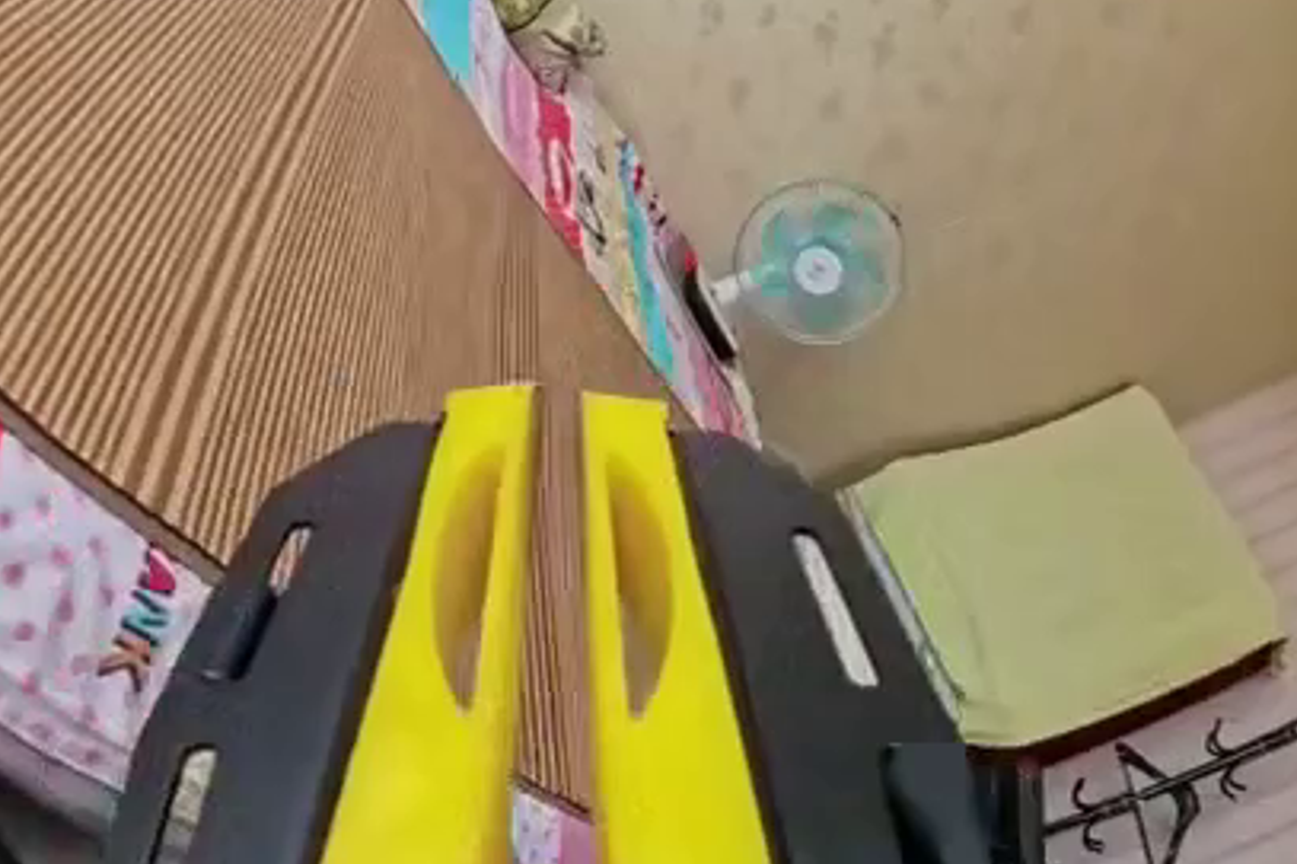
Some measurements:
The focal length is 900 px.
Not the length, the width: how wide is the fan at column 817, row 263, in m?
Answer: 0.393
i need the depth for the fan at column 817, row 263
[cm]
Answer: 203.4
